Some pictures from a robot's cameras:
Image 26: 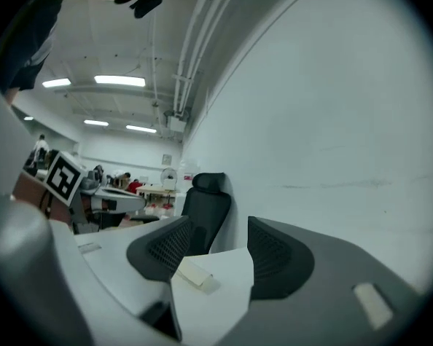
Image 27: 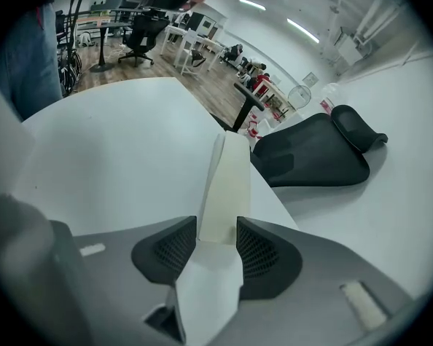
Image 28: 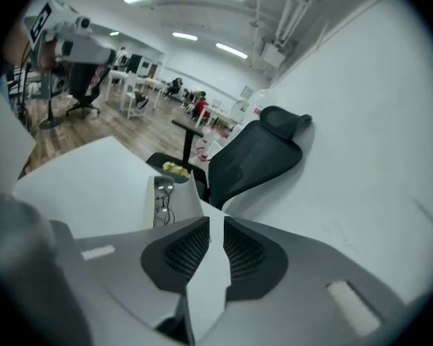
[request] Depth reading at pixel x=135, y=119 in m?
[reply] around 1.76 m
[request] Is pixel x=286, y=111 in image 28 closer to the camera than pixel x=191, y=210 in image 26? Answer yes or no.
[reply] yes
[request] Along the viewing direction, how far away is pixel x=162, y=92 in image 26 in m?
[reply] around 2.49 m
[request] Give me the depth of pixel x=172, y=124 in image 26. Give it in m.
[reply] around 3.39 m
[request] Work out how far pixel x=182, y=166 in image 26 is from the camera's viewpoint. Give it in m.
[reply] around 1.57 m
